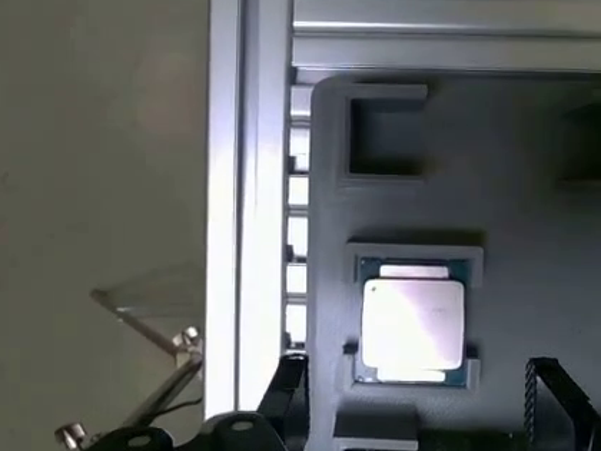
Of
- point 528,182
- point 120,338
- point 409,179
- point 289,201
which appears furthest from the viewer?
point 120,338

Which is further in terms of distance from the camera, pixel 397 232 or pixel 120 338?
pixel 120 338

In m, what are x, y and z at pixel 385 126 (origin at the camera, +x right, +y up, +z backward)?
(0.036, 0.042, -0.237)

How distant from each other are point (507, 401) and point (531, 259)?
0.205ft

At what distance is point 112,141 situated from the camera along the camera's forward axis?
114.4cm

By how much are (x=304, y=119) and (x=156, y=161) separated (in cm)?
93.2

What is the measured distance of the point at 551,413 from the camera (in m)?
0.119

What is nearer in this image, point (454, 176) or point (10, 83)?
point (454, 176)

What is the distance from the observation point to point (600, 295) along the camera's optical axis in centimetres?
23.0

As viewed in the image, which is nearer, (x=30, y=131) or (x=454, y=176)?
(x=454, y=176)

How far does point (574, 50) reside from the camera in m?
0.230

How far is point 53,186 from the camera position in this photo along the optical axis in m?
1.166

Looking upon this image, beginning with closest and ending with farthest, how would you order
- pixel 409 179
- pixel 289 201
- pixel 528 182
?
1. pixel 409 179
2. pixel 528 182
3. pixel 289 201

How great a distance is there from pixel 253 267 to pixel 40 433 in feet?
3.742

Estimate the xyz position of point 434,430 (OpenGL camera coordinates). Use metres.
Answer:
(0.058, -0.089, -0.243)

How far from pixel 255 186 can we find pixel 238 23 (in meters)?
0.072

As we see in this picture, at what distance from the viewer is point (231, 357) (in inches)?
10.22

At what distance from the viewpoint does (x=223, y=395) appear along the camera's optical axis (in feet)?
0.855

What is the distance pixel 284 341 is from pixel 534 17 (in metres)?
0.180

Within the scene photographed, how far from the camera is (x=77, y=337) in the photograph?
1174 mm

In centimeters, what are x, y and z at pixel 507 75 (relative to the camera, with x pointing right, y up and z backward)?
(8.9, 6.5, -23.3)

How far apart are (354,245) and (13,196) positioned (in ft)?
3.676

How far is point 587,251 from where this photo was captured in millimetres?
229
